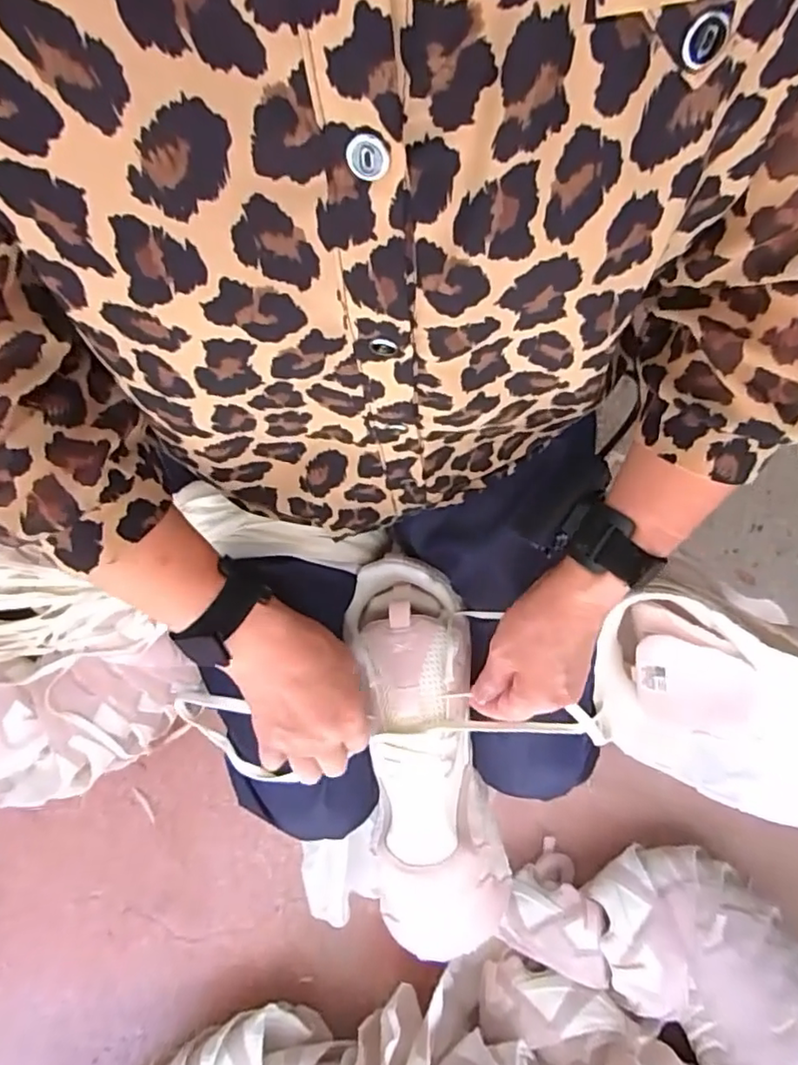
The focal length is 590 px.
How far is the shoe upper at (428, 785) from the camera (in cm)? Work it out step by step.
Edge pixels: (401, 557), (451, 961)
Physical size ≈ 31.1 cm
Size in the image = sqrt((451 - 401)^2 + (961 - 557)^2) = 407 px
Depth = focal length * physical size / size in the image = 590 * 31.1 / 407 = 45.1 cm
